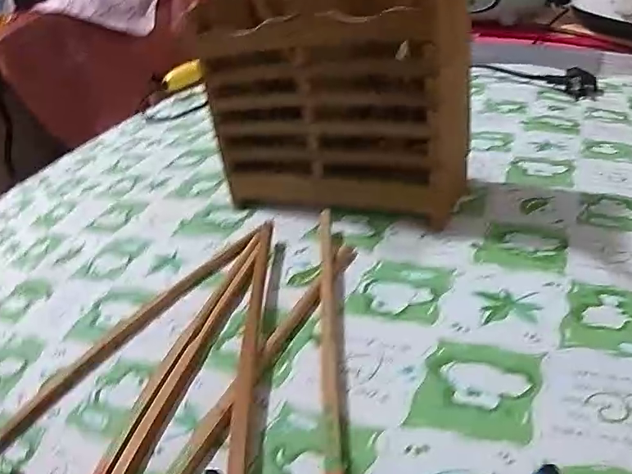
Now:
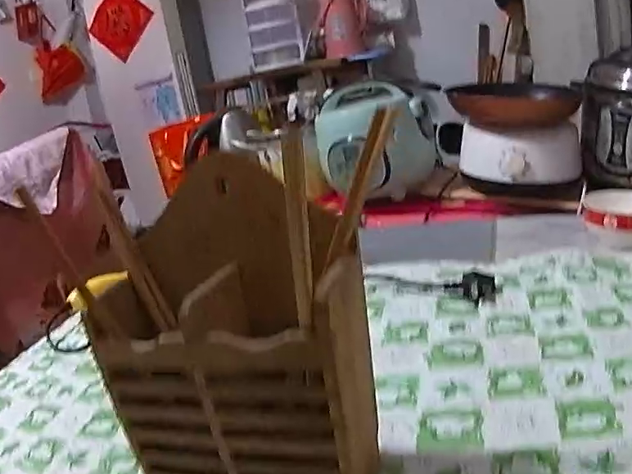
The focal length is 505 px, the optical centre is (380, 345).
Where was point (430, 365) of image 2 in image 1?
[526, 128]
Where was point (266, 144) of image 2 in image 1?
out of view
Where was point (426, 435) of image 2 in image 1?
[516, 172]
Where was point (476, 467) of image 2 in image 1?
[564, 200]
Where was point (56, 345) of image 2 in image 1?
[149, 117]
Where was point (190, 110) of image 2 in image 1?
out of view
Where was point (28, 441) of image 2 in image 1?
[110, 181]
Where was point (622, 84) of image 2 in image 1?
out of view
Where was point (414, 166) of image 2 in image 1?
out of view
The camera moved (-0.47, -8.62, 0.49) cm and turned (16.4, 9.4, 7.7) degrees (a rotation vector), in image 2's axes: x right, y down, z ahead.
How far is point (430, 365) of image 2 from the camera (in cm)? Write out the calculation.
Same point in image 1: (526, 128)
Lens distortion: too large to triangulate
Depth by eye: about 40.2 cm
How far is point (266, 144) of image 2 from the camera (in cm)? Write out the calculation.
Same point in image 1: out of view, so can't triangulate
Depth by eye: about 93.8 cm
